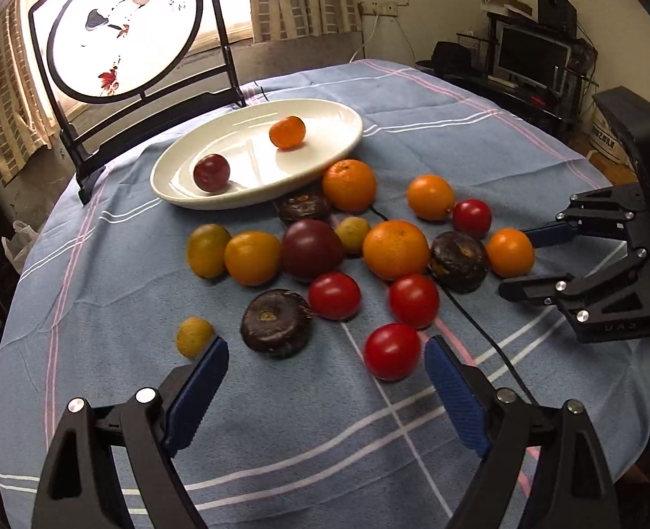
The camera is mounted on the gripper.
### Is the dark red plum located at (x=212, y=173) in front of the red tomato located at (x=392, y=351), as seen from the camera? Format: JSON
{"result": false}

### Estimate the distance that separates the red tomato located at (x=392, y=351) and the orange located at (x=510, y=253). I need it in inches. Format: JSON
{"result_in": 4}

### camera to the white oval plate located at (x=330, y=121) distance pls
I need it in inches. Format: JSON
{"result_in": 13}

